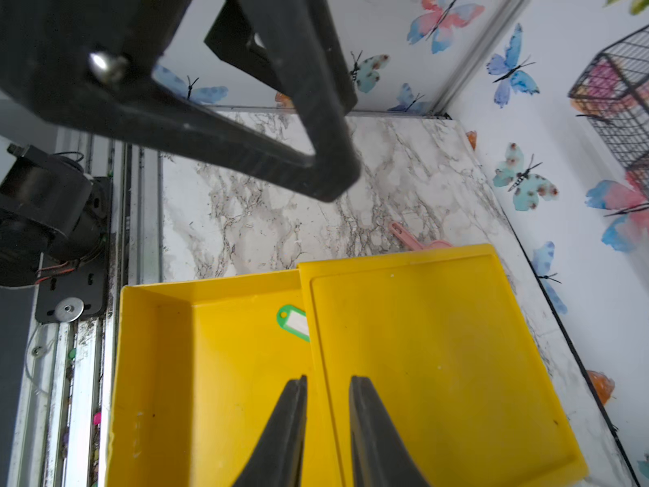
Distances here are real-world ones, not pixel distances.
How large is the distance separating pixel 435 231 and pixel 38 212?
1.920 feet

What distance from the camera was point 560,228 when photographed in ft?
1.786

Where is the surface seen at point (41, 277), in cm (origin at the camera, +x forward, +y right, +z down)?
(34.0, -35.9, 4.0)

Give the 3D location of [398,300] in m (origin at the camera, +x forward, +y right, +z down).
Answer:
(0.228, 0.061, 0.044)

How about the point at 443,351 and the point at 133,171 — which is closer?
the point at 443,351

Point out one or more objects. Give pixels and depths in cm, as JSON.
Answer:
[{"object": "green-tagged key", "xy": [293, 324], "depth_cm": 26.8}]

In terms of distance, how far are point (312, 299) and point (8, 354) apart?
38.1cm

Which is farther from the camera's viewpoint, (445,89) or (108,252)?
(445,89)

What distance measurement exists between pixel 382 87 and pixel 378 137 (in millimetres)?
140

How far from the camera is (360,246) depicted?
49.8 centimetres

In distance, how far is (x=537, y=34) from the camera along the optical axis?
1.727 ft

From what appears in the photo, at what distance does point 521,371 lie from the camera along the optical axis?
0.760ft

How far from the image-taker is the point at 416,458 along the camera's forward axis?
0.616 ft

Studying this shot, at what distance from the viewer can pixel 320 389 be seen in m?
0.187

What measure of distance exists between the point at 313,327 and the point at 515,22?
716 millimetres

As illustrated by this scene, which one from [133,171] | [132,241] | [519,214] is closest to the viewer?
[132,241]

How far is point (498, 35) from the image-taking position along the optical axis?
583 mm

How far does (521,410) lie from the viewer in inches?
8.63
